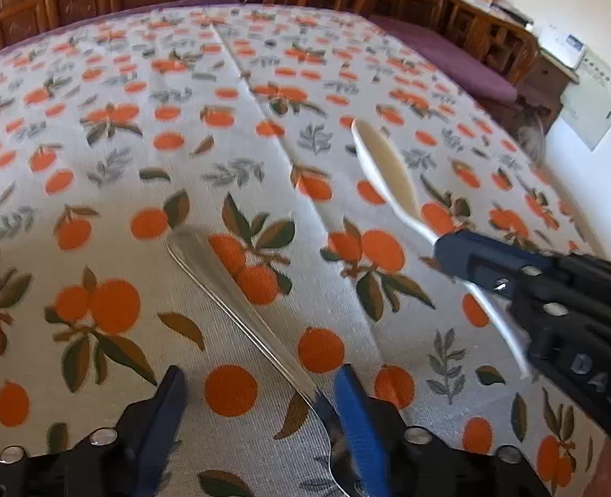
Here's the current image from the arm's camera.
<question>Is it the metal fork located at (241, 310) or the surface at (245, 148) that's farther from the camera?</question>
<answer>The surface at (245, 148).</answer>
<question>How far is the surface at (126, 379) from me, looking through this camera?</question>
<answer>110 millimeters.</answer>
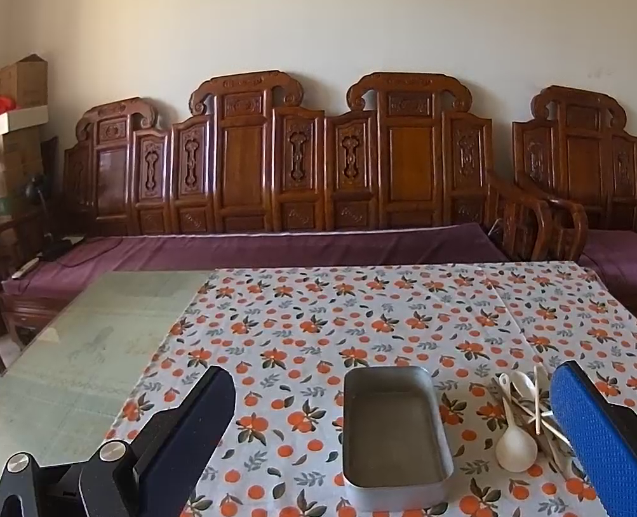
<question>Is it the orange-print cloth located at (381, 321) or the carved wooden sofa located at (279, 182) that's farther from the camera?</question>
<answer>The carved wooden sofa.</answer>
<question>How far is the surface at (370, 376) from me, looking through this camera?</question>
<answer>543 millimeters.</answer>
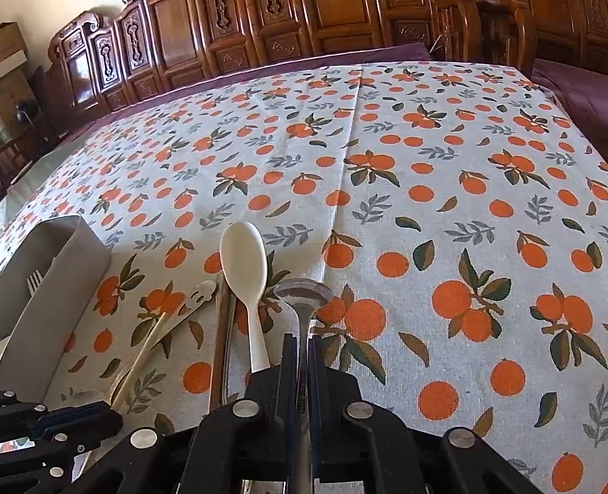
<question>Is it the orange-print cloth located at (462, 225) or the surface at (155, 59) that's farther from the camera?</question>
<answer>The surface at (155, 59).</answer>
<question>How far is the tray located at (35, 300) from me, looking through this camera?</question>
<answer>189 millimeters.</answer>
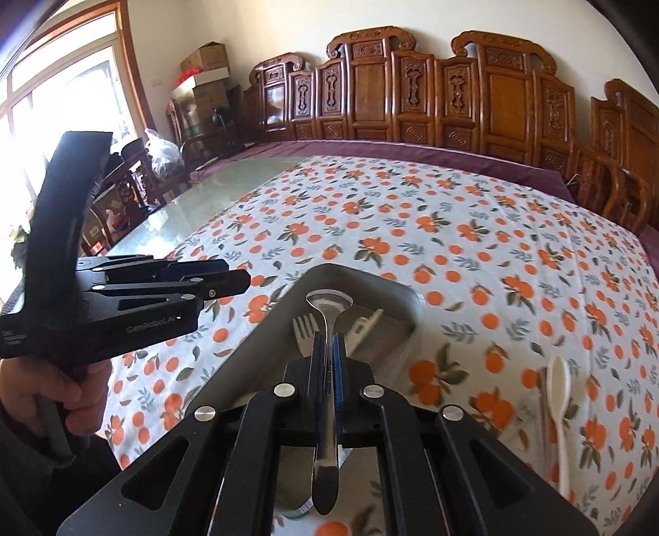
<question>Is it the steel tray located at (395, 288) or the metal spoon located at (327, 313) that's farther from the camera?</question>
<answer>The steel tray.</answer>
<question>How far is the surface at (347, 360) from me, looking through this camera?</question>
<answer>100 millimeters.</answer>
